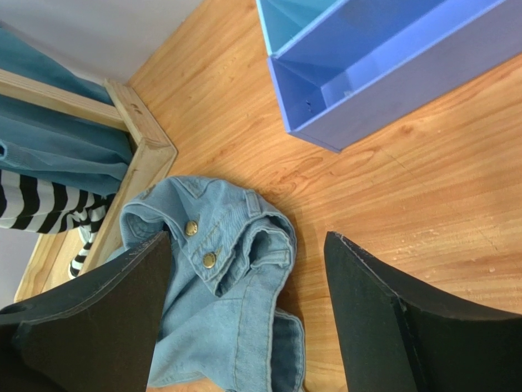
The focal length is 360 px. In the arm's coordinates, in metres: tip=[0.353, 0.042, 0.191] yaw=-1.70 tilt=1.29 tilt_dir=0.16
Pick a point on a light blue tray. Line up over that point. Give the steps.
Light blue tray: at (414, 79)
Spot straight below the gripper: (409, 268)
Gap right in the image ≈ 0.039 m
Gap up in the image ≈ 0.119 m
Image right, in the arm's axes = (cos(yaw), sin(yaw)) = (cos(-1.70), sin(-1.70)) = (-0.129, -0.992)
Image up, in the arm's axes = (-sin(yaw), cos(yaw)) = (0.992, -0.129)
Move = gap right × image right + gap up × image up = 0.039 × (-0.129, -0.992) + 0.119 × (0.992, -0.129) = (0.113, -0.054) m
Goal = tip + move = (0.353, 0.042) + (0.113, -0.054) = (0.466, -0.012) m
Length of the move = √(0.113² + (-0.054)²) = 0.125 m
Lined up before moving (within 0.02 m)? 0.125 ≥ 0.02, so no
